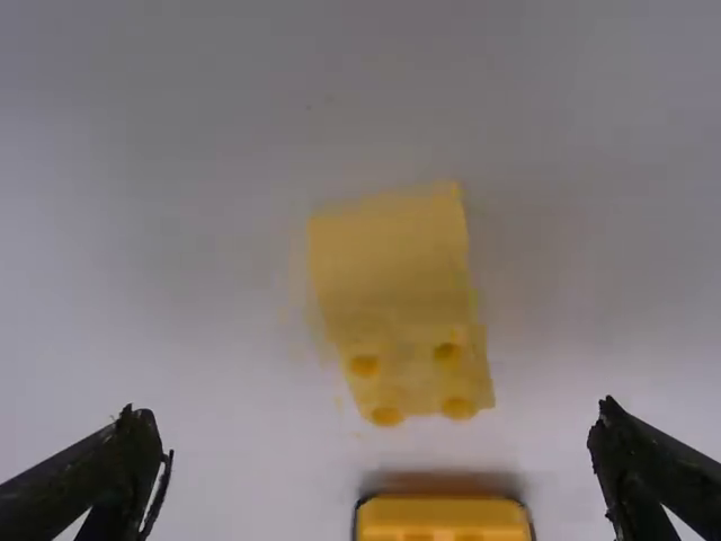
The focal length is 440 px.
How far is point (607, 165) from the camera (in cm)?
8.4
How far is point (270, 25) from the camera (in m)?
0.07
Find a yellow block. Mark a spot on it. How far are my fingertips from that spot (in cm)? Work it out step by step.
Where the fingertips would meet: pixel (372, 434), depth ~ 9.5 cm
Yellow block: pixel (386, 517), depth ~ 13.8 cm
Ahead = object depth - fingertip depth = 13.8 - 9.5 = 4.3 cm
Right of the fingertips ~ 0.5 cm
Down from the fingertips ~ 4.2 cm
Straight-line distance = sqrt(ahead**2 + right**2 + down**2) = sqrt(4.3**2 + 0.5**2 + 4.2**2) = 6.0 cm
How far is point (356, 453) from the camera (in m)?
0.15
